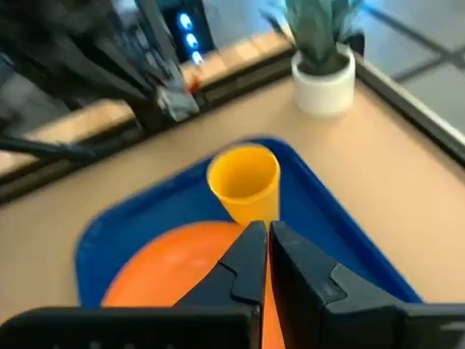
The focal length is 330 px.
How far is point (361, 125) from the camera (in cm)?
55.1
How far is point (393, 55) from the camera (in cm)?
195.9
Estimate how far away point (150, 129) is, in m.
0.62
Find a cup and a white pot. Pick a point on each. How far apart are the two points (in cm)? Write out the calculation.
Cup: at (244, 168), depth ~ 41.1 cm
White pot: at (323, 92), depth ~ 52.3 cm
Offset in the image plane ~ 17.6 cm
Depth offset = 52.3 - 41.1 = 11.2 cm
Distance = sqrt(offset in the image plane**2 + depth offset**2) = sqrt(17.6**2 + 11.2**2) = 20.9 cm
